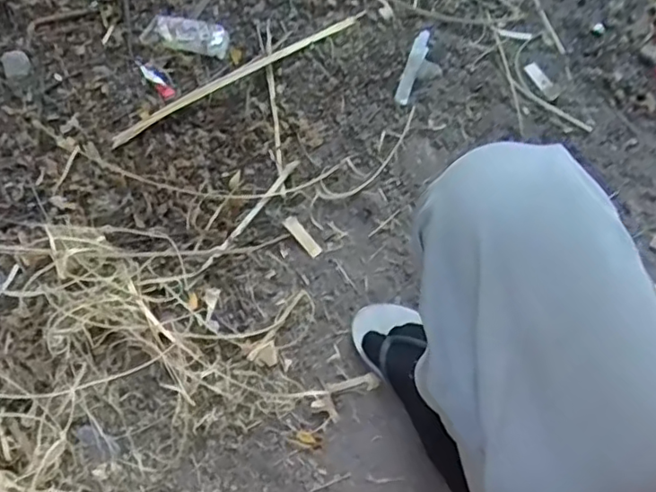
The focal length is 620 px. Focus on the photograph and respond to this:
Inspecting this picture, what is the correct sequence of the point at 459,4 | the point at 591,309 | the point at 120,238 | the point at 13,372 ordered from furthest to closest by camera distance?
the point at 459,4 > the point at 120,238 > the point at 13,372 > the point at 591,309

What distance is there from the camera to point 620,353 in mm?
333

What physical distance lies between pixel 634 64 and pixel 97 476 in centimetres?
99.3

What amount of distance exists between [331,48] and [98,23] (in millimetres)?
372

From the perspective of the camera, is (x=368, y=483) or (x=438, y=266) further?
(x=368, y=483)

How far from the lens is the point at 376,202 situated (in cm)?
91.6

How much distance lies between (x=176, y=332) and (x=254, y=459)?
0.599 feet

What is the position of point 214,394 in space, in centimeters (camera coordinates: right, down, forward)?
(-14.4, 18.7, 78.4)

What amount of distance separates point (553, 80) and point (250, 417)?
0.703 metres

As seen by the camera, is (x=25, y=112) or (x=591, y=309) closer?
(x=591, y=309)

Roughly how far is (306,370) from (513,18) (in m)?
0.722

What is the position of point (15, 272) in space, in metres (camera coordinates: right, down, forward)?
(-0.401, 0.034, 0.800)

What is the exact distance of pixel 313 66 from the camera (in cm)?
100.4

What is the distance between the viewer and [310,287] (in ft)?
2.809

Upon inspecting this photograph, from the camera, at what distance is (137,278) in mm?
806

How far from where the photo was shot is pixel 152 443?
2.460 ft

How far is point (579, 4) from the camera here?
1112 millimetres

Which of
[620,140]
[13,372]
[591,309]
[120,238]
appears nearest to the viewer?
[591,309]

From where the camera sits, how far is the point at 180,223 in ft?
2.865

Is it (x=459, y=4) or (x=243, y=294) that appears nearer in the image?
(x=243, y=294)

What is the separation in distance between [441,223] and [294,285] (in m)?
0.517

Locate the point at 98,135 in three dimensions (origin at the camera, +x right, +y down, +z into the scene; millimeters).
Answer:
(-333, -161, 902)

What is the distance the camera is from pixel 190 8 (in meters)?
1.024
